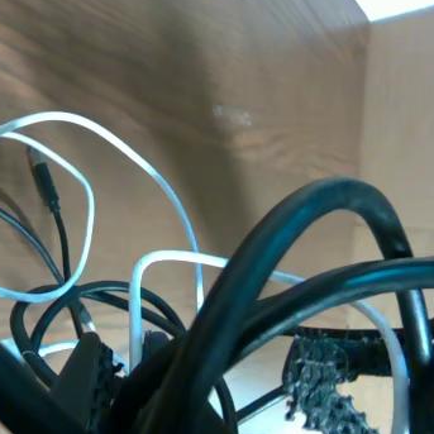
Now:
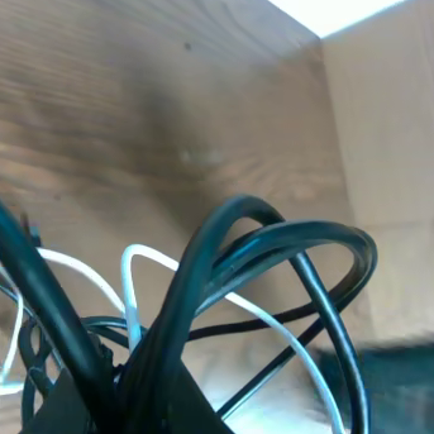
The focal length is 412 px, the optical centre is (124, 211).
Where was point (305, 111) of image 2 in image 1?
[338, 94]
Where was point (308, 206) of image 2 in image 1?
hidden
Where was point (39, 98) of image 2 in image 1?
[86, 9]
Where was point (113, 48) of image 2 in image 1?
out of view
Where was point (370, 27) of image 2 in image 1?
[425, 18]
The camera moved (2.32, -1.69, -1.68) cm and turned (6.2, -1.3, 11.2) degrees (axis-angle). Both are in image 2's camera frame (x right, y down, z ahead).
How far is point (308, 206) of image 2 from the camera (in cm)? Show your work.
In image 1: hidden, so can't triangulate
Estimated depth: about 70.0 cm
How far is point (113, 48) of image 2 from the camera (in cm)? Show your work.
In image 1: out of view, so can't triangulate
Estimated depth: about 42.3 cm
